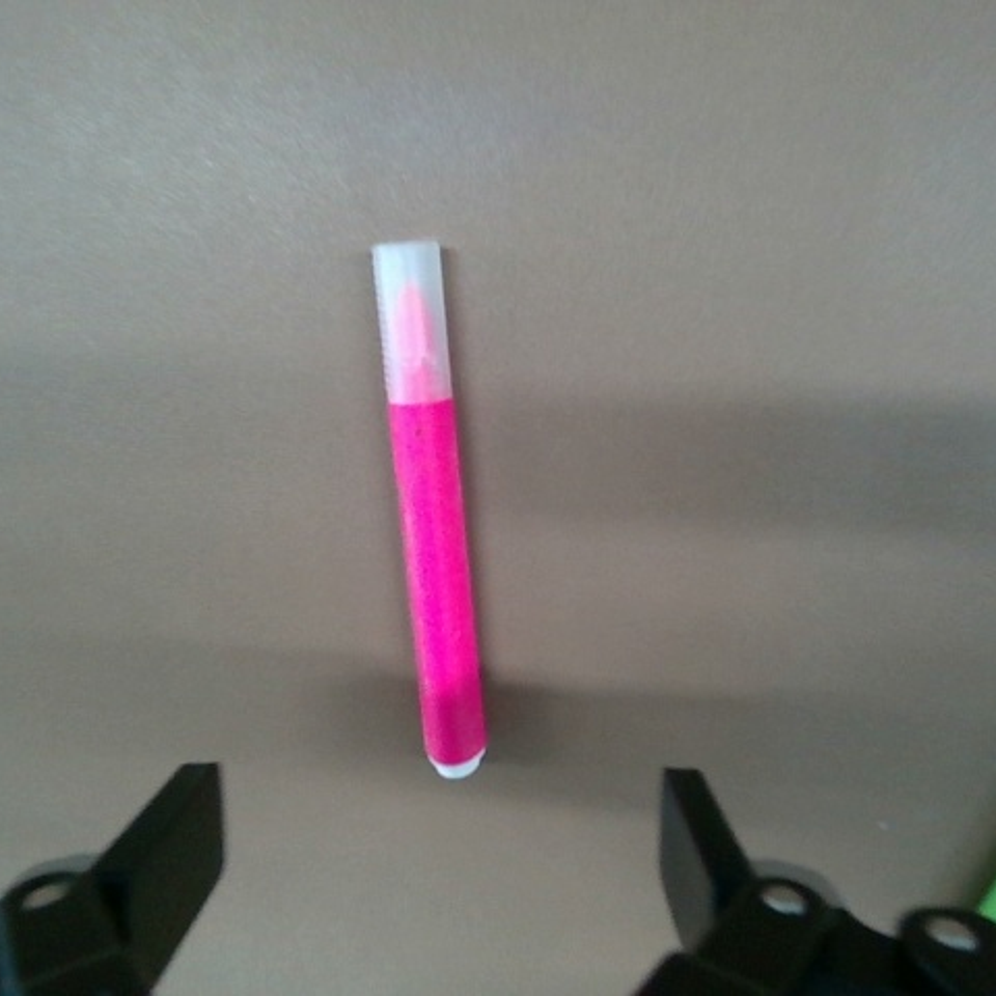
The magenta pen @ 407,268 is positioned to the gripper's left.
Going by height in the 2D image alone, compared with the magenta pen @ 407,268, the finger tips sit lower.
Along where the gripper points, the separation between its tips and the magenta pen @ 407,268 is 3.3 cm.
